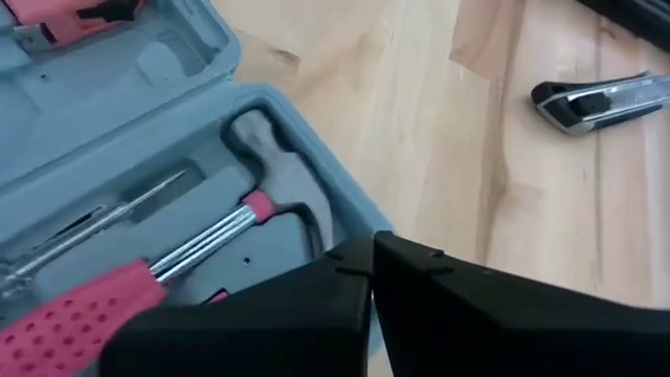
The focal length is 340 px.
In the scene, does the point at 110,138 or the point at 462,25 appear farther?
the point at 462,25

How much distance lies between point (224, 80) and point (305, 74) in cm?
5.3

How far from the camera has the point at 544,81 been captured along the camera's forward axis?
0.816 feet

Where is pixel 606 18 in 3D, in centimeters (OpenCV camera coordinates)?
(23.7, -15.1, 29.5)

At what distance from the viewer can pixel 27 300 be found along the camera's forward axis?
0.118 metres

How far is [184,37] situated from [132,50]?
0.077ft

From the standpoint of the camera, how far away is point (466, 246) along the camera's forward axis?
188mm

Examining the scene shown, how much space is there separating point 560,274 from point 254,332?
0.221 m

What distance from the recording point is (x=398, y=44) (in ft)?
0.708

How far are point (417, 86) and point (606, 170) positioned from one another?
0.509 feet

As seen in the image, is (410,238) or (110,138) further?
(410,238)

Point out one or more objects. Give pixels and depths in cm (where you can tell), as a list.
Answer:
- utility knife (600, 100): 23.1 cm
- red-handled hammer (157, 274)
- thin screwdriver shaft (102, 222): 12.7 cm

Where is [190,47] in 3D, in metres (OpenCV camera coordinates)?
(-0.068, -0.067, 0.158)

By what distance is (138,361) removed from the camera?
0.038 m

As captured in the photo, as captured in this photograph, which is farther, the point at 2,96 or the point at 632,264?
the point at 632,264

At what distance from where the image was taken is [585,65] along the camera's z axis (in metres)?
0.268

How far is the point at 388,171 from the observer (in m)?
0.187

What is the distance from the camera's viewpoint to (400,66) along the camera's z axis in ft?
0.693
